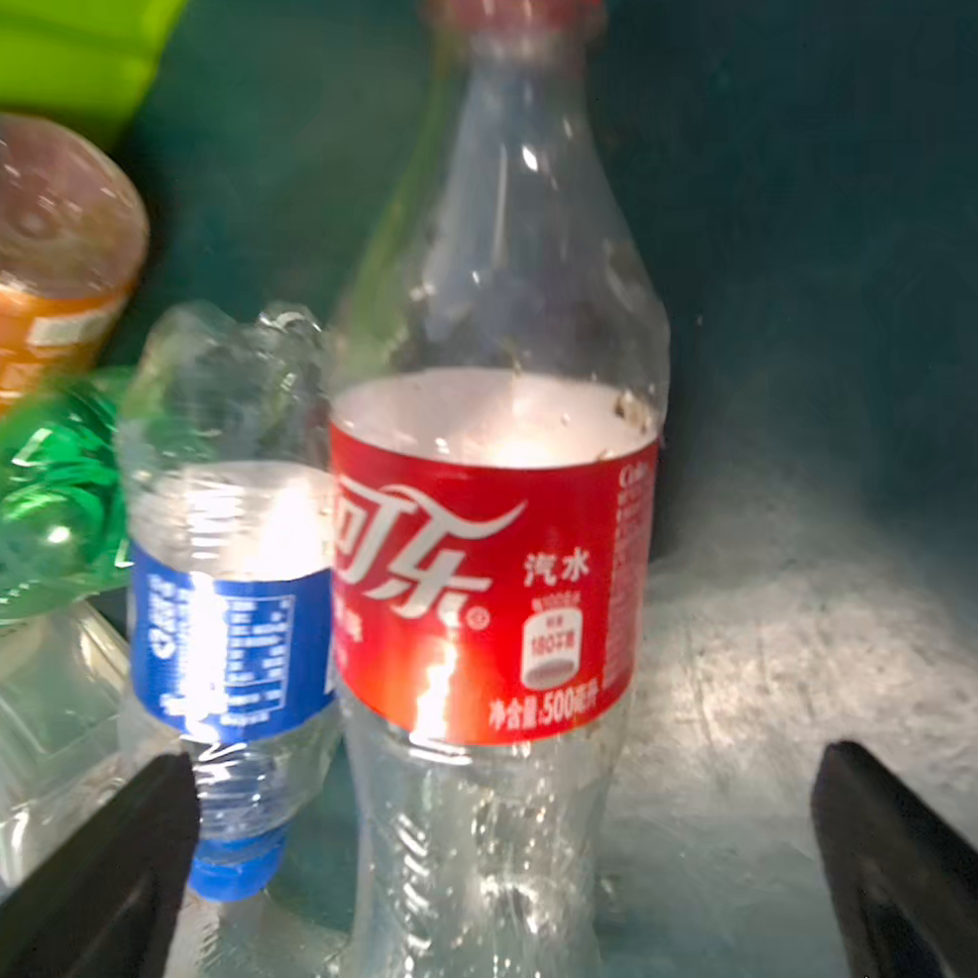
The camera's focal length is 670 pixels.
Is the blue-label bottle at (229, 630) within a radius of 110 millimeters around the gripper fingertips? True or false? -> true
tell me up or down in the wrist image to point at the red-label cola bottle at (492, 557) -> up
Approach-axis distance from fingertips to the red-label cola bottle at (492, 557), please. Answer in mm. No need to be exact. -> about 21 millimeters
how far left-right is the red-label cola bottle at (492, 557) relative to the hand
Answer in mm. No need to be exact. -> right 3 millimeters
